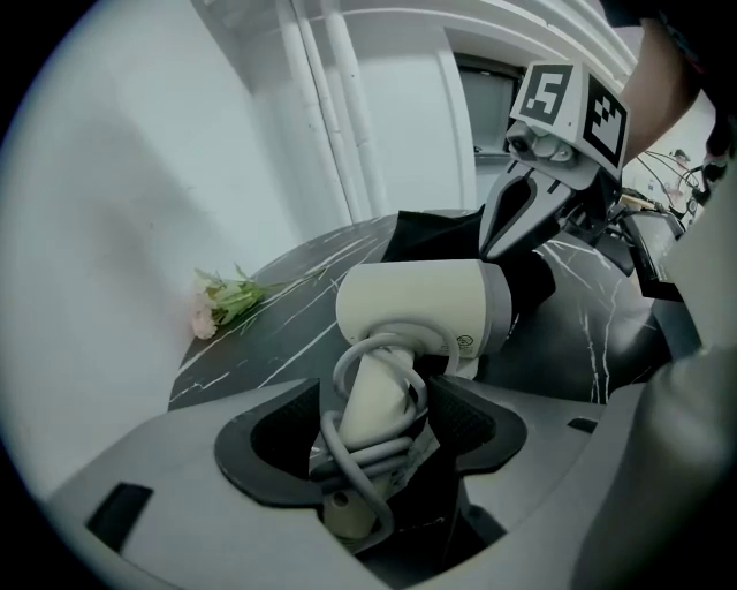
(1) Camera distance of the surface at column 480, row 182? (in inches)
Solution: 44.7 inches
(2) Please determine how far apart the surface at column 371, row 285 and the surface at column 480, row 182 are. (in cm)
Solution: 161.8 centimeters
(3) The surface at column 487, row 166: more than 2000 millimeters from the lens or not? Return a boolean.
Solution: False
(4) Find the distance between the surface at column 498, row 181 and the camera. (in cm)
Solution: 14.8 centimeters
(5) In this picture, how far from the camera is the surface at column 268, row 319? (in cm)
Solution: 24.1 centimeters
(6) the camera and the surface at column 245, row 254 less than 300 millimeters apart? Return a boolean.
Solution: False
